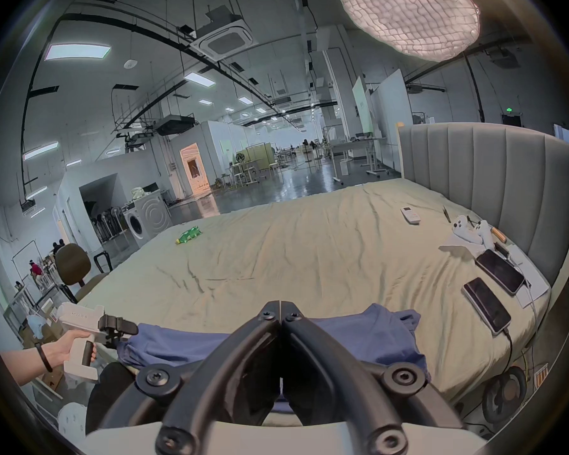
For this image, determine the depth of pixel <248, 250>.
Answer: 26.6 in
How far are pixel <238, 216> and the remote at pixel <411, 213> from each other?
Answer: 37.9 in
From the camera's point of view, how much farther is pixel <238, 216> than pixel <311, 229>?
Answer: 16.7 in
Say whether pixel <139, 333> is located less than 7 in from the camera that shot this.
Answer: no
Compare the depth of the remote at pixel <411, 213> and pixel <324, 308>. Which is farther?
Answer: the remote at pixel <411, 213>
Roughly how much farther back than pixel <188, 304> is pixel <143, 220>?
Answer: 69.8 in
